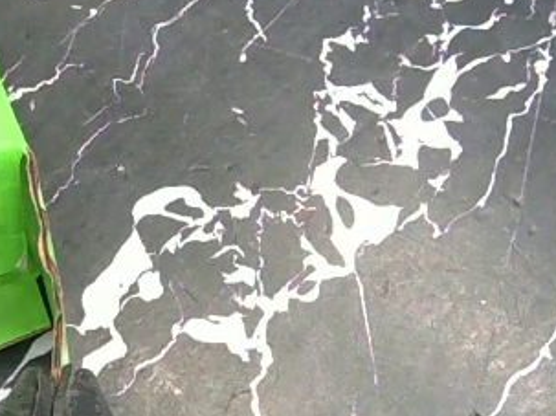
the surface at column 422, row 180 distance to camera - 0.243 metres
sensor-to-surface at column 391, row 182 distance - 0.241 metres
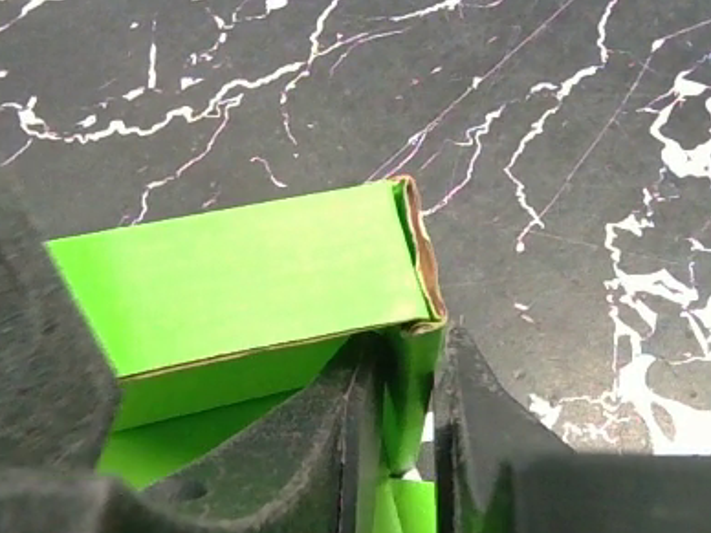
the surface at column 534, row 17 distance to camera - 0.249 metres
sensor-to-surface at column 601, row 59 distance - 0.239 metres
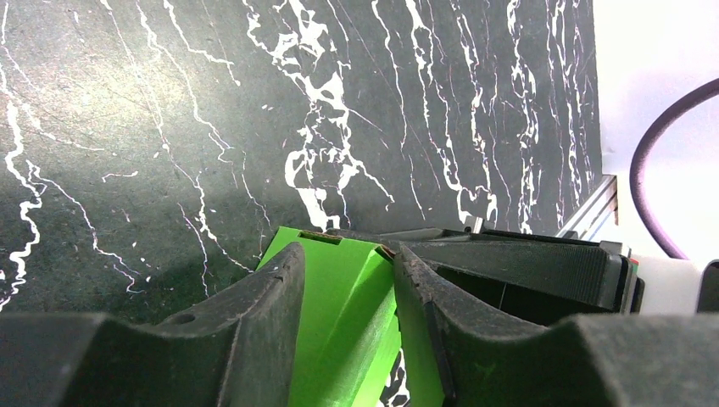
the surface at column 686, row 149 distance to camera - 0.519 metres
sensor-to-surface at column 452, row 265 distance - 0.164 metres
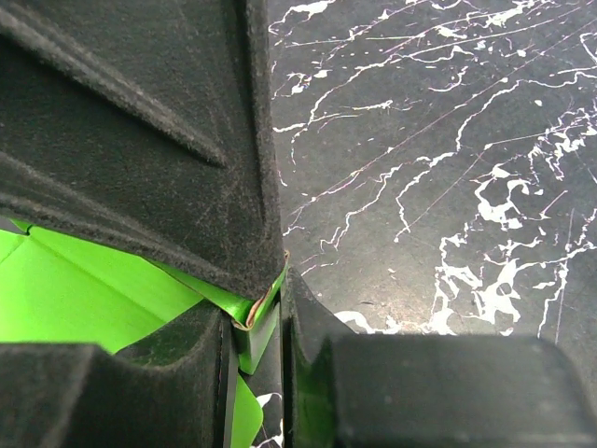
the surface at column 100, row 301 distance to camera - 0.142 metres
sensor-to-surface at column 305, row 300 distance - 0.106 metres
